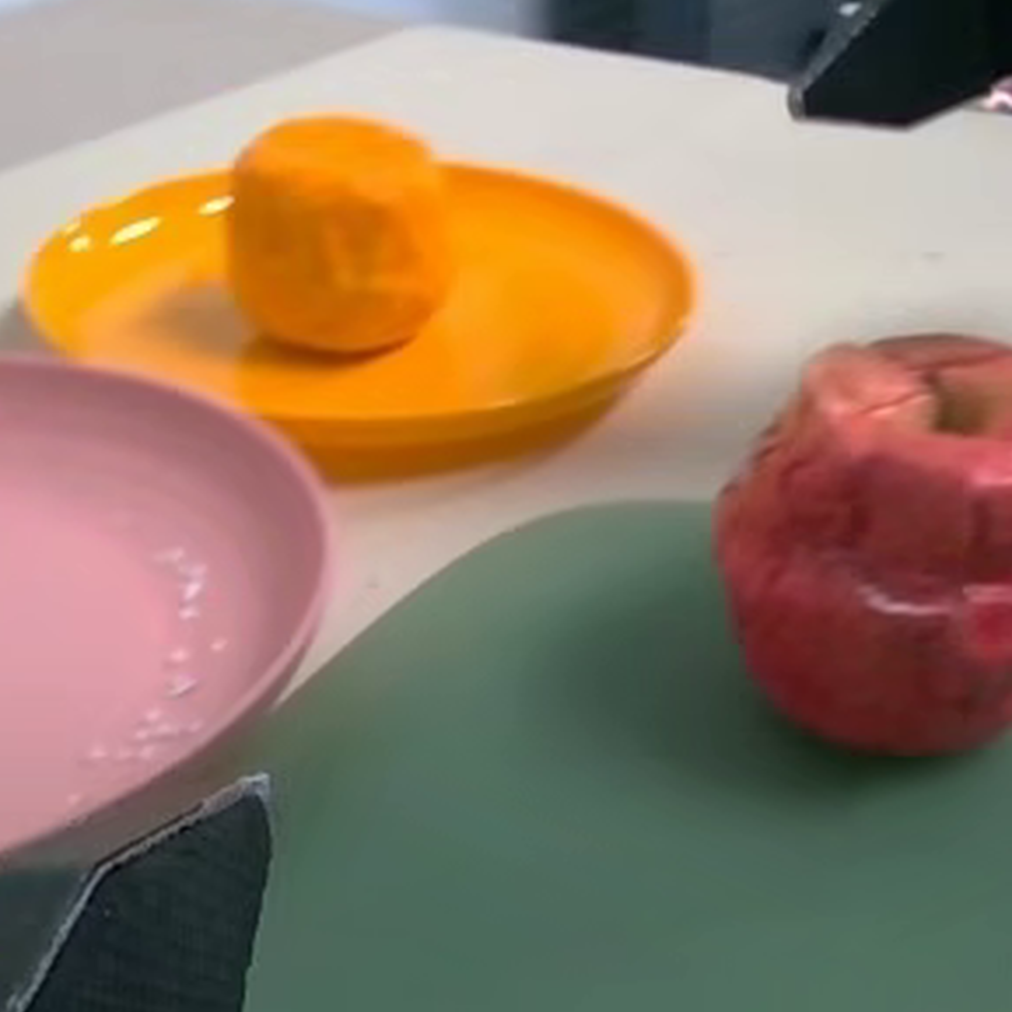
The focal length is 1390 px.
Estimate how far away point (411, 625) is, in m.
0.30
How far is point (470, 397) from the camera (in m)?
0.39
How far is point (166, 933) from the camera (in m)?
0.08
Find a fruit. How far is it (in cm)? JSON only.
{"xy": [919, 562], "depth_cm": 23.6}
